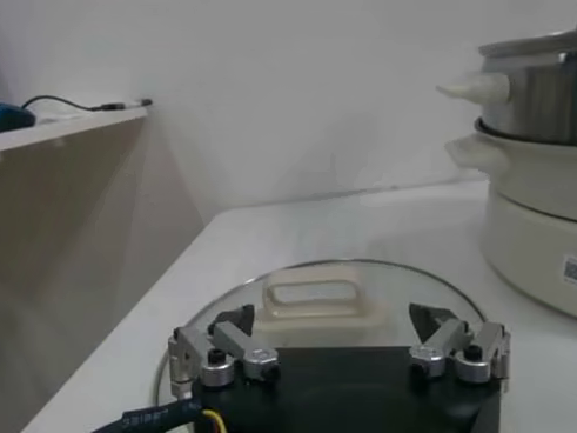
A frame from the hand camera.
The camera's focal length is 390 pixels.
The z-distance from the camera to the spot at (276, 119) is 677 mm.
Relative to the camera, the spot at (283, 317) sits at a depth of 329 mm.
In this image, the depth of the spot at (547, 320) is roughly 304 mm.
